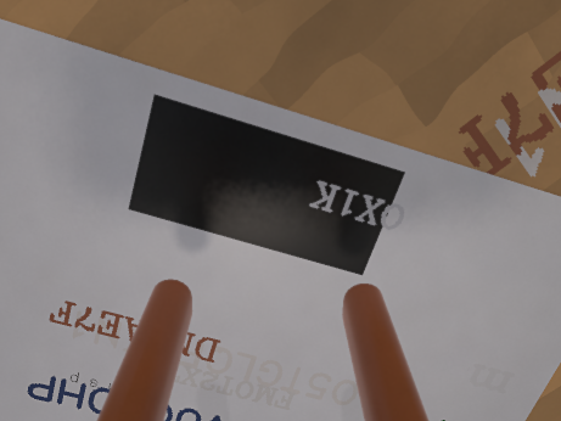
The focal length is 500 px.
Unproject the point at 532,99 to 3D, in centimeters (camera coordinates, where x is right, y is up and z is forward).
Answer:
(7.1, 3.1, 14.2)

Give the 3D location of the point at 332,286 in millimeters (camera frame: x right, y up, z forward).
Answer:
(17, -25, 162)

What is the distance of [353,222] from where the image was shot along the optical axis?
0.15 m

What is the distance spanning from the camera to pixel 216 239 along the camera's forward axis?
156mm

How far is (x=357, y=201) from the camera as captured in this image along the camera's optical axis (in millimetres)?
152

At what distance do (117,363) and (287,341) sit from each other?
5.9cm

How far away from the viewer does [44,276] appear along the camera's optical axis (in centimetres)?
16.0

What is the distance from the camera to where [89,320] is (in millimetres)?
166

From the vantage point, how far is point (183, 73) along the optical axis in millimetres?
139

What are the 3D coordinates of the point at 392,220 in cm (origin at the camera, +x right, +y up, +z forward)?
(3.4, -0.3, 15.5)

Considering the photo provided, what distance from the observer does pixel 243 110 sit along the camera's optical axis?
0.14m

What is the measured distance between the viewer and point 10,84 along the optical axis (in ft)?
0.46

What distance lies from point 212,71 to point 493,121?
0.266 feet

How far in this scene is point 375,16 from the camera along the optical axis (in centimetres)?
13.5
